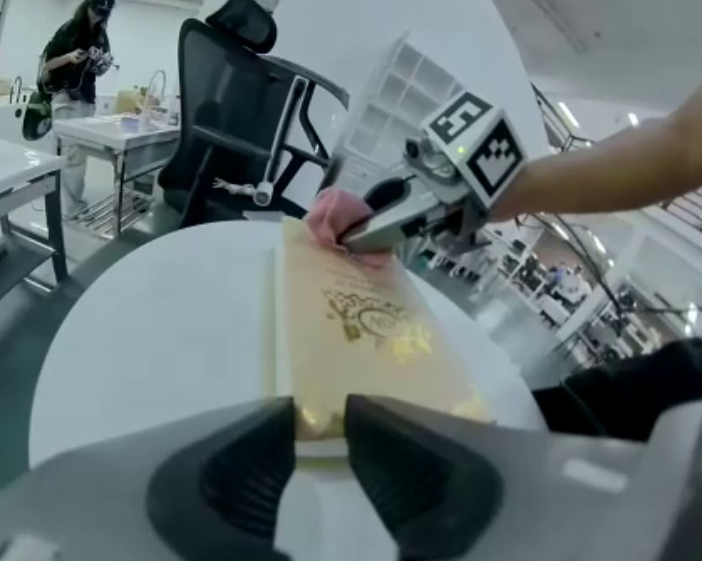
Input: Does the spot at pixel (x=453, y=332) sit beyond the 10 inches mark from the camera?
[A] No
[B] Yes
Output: [B]
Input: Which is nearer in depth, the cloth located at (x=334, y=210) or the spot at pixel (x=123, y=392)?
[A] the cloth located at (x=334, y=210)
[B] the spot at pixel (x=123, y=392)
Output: [B]
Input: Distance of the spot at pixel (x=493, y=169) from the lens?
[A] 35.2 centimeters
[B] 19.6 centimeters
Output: [B]
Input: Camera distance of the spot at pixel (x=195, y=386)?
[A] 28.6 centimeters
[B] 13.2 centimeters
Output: [B]
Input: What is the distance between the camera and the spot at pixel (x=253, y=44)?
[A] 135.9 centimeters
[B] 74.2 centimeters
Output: [B]
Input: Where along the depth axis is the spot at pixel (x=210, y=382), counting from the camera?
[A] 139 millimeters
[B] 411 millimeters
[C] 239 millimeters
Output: [A]
